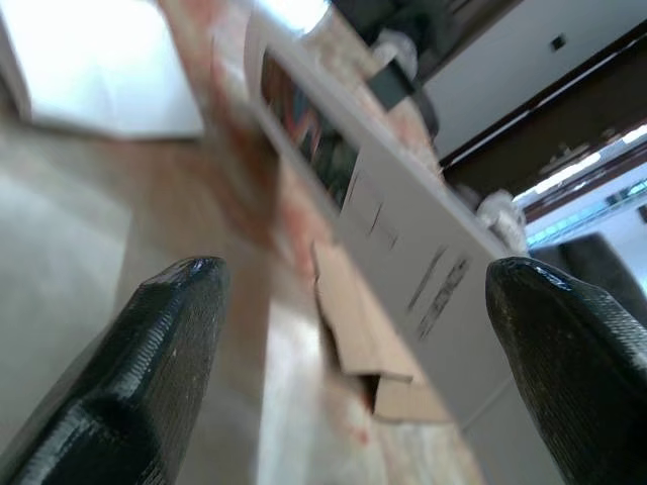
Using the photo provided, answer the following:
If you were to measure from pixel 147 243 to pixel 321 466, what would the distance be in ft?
0.407

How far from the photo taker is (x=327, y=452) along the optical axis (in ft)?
0.612

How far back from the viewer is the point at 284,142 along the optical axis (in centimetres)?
23.1

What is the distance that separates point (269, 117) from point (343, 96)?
69 millimetres

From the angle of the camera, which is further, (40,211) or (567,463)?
(40,211)

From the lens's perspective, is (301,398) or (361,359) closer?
(301,398)

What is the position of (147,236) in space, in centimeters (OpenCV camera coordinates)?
(-7.9, -0.3, 17.9)

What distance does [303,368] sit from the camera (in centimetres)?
20.6

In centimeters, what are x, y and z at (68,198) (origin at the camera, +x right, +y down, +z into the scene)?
(-10.2, -1.8, 15.9)

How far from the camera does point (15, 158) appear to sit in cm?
15.1

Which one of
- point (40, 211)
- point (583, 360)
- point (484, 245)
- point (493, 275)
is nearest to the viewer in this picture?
point (583, 360)

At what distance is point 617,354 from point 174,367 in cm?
6.9

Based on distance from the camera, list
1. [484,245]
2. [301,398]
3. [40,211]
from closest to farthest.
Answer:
[484,245] < [40,211] < [301,398]

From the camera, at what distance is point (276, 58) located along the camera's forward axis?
0.715 feet

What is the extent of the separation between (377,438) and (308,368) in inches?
2.30

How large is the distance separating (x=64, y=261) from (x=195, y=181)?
3.51 inches

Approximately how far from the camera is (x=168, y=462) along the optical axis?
66 mm

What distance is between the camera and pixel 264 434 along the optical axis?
164mm

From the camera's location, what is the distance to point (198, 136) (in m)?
0.239

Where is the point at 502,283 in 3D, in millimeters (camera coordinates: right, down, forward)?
(40, 9, 93)

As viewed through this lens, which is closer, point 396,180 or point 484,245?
point 484,245

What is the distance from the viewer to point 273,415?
6.81 inches

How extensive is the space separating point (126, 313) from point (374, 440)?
191mm
